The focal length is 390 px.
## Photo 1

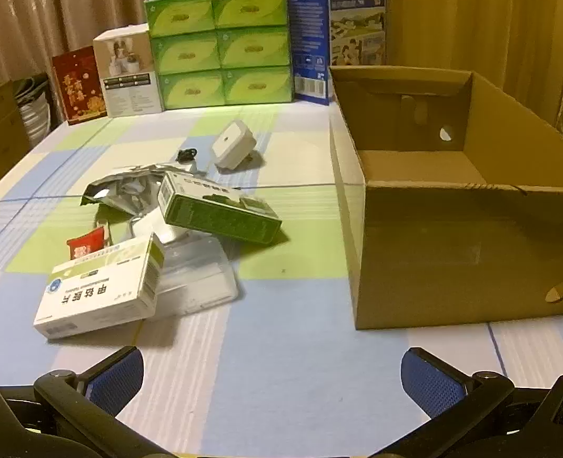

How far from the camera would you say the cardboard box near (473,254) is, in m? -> The camera is 0.250 m from the cardboard box near (473,254).
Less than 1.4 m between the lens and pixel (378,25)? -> Yes
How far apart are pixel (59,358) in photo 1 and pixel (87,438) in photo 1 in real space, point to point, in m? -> approx 0.282 m
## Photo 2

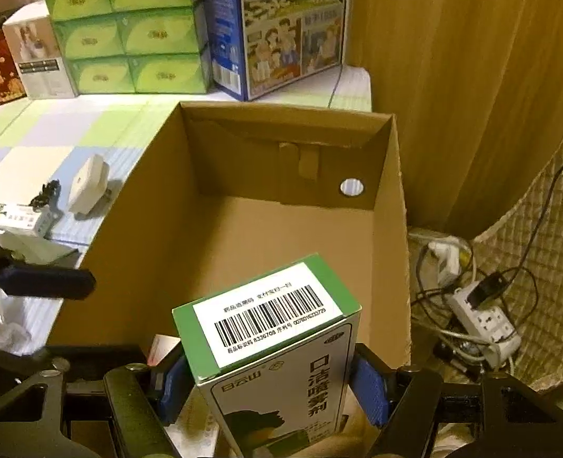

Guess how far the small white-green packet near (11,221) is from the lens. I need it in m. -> Roughly 0.410 m.
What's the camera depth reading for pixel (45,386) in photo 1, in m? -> About 0.075 m from the camera.
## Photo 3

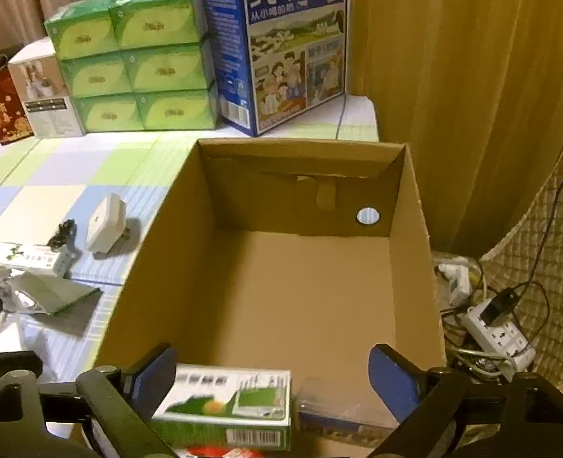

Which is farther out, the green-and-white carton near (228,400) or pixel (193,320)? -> Pixel (193,320) is more distant.
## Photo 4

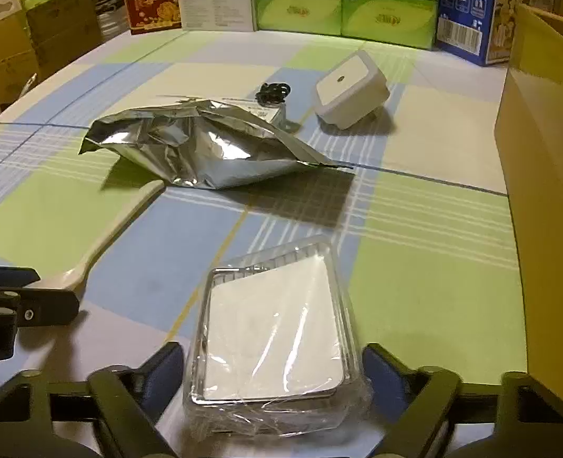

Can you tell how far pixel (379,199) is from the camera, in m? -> Close to 0.258 m.
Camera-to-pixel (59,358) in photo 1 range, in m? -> It's about 0.284 m away.
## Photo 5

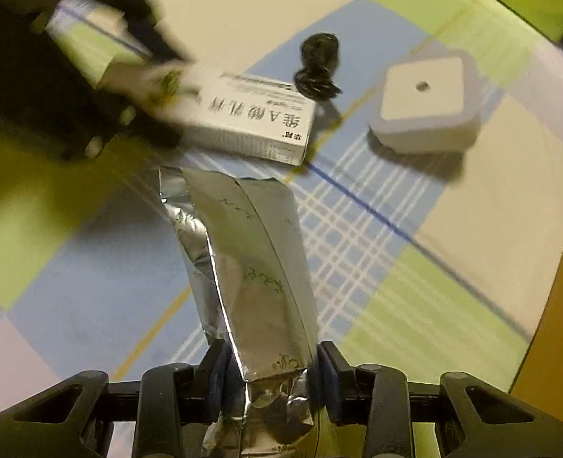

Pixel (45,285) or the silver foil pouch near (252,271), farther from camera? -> Pixel (45,285) lies farther out.
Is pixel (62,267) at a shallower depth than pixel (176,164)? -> Yes
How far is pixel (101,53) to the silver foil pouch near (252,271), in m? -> 0.202 m
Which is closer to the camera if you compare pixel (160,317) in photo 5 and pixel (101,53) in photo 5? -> It's pixel (160,317) in photo 5.
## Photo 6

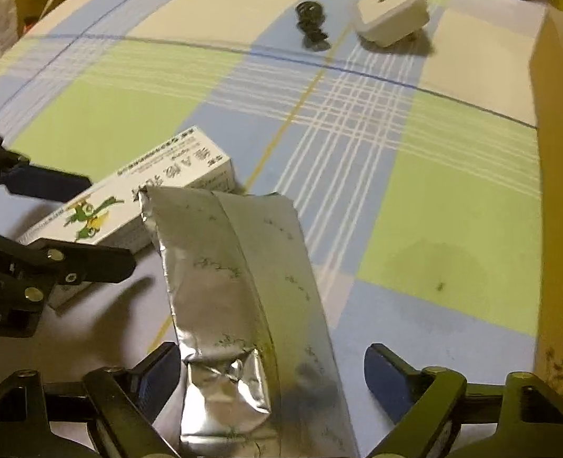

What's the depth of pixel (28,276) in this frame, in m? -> That's 0.122 m.
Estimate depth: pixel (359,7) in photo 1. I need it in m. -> Roughly 0.677 m from the viewpoint.
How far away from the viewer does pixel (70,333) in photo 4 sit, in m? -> It's roughly 0.185 m from the lens.
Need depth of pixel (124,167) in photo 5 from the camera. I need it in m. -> It's roughly 0.195 m from the lens.
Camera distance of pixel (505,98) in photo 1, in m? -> Roughly 0.394 m from the viewpoint.
